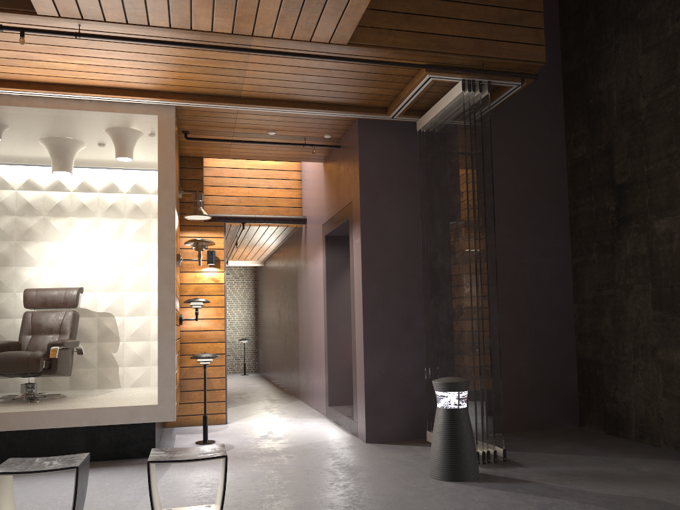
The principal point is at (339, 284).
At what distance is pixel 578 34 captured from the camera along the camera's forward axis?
235 inches

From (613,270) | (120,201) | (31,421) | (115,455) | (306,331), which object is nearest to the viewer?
(31,421)

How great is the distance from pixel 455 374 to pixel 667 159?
249 centimetres

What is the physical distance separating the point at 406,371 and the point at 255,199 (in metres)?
3.90

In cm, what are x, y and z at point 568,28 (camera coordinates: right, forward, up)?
(238, 611, 266)

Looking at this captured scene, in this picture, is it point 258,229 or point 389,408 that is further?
point 258,229

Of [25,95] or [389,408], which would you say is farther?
[389,408]

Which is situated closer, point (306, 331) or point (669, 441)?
point (669, 441)

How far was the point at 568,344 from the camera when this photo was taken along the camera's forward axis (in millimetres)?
6004

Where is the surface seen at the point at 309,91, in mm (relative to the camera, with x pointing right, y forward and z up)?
(-261, 4980, 1629)

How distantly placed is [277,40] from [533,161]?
3.17 meters

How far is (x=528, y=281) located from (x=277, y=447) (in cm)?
297

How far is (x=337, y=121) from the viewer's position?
18.8 ft

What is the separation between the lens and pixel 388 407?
216 inches

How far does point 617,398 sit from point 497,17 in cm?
351

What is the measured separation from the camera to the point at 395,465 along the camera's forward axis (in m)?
4.52

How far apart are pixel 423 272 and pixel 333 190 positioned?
5.71 feet

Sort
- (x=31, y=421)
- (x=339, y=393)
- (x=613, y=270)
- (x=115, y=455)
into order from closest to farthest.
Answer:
(x=31, y=421) → (x=115, y=455) → (x=613, y=270) → (x=339, y=393)

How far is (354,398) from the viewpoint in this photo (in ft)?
19.0

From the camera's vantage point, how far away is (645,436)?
5.10 meters

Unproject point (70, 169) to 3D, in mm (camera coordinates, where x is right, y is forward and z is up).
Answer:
(-2613, 5693, 1117)

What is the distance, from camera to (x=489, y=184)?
184 inches

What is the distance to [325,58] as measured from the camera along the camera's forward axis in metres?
4.20
